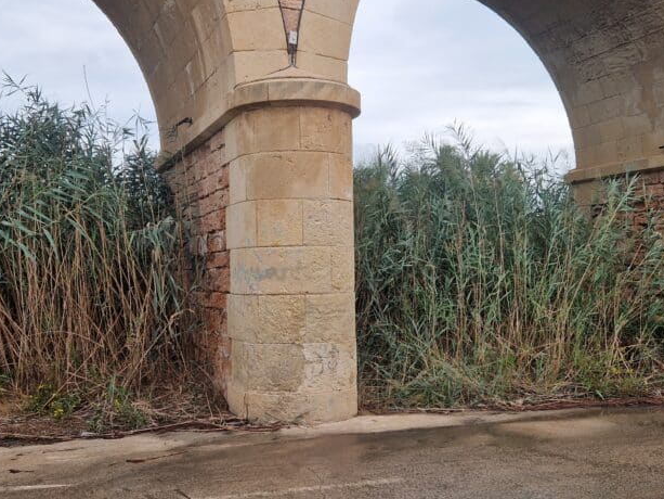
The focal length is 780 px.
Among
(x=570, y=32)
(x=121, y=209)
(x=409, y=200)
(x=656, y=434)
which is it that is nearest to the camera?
(x=656, y=434)

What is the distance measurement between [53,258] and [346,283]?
176 centimetres

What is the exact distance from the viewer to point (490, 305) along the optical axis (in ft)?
17.4

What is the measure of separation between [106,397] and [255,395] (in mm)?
875

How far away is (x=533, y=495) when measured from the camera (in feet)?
10.1

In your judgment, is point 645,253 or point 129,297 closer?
point 129,297

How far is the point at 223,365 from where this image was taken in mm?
4883

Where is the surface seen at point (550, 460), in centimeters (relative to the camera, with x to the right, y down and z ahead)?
(99, 95, 358)

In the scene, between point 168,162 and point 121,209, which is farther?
point 168,162

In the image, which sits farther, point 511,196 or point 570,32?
point 570,32

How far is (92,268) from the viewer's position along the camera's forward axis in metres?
4.83

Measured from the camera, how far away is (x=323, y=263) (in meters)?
4.47

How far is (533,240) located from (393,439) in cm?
255

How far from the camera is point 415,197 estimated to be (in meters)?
5.87

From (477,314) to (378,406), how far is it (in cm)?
94

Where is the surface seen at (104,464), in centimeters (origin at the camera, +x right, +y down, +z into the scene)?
(-103, 97, 359)

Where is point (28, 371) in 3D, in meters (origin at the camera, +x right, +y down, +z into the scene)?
(-1.78, 0.71, 4.64)

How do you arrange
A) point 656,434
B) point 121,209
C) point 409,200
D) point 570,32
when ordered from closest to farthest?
1. point 656,434
2. point 121,209
3. point 409,200
4. point 570,32

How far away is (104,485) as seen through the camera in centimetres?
325

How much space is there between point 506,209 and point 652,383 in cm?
158

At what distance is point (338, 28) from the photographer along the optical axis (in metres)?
4.71

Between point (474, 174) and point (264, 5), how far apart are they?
2.27 metres

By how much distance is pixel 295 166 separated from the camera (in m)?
4.42
